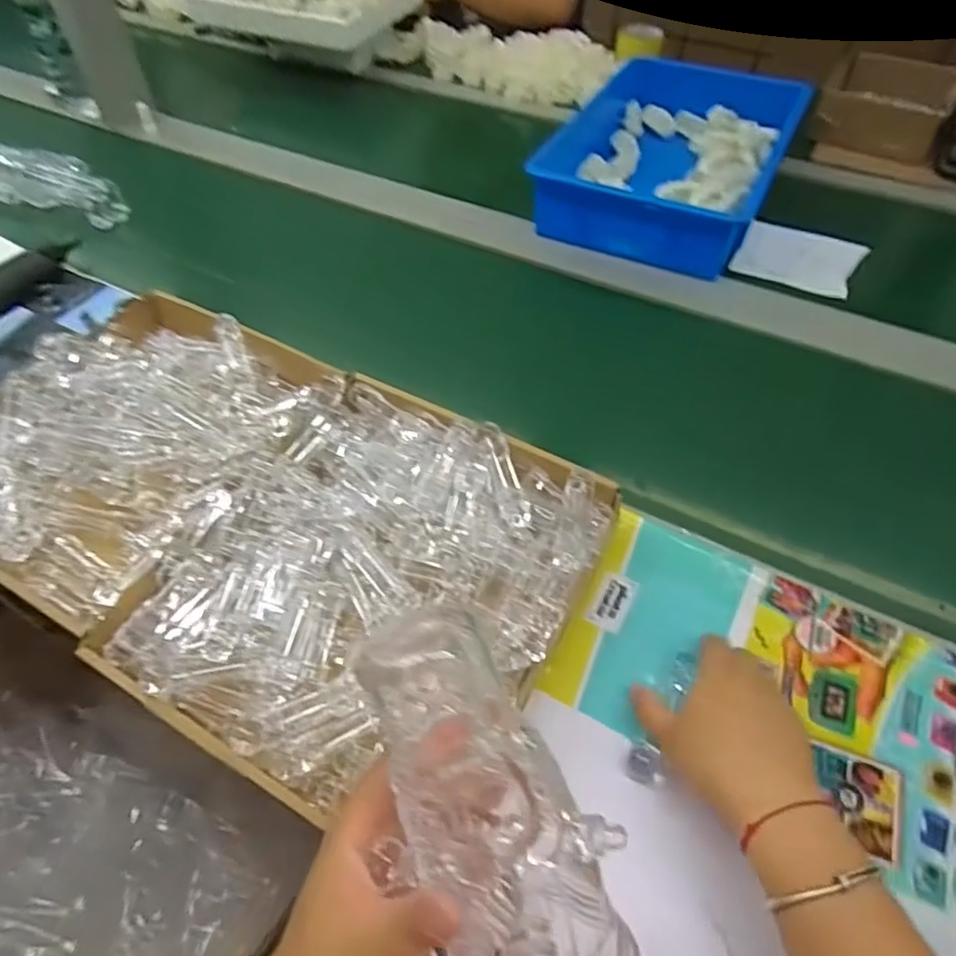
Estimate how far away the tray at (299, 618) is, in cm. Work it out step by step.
Edges: (498, 429), (216, 756)
Real size ≈ 32.1 cm
Size in pixels = √((498 − 216)² + (756 − 429)²) = 432 px
Focal length ≈ 650 px
Distance = focal length × real size / size in pixels = 650 × 32.1 / 432 = 48.3 cm
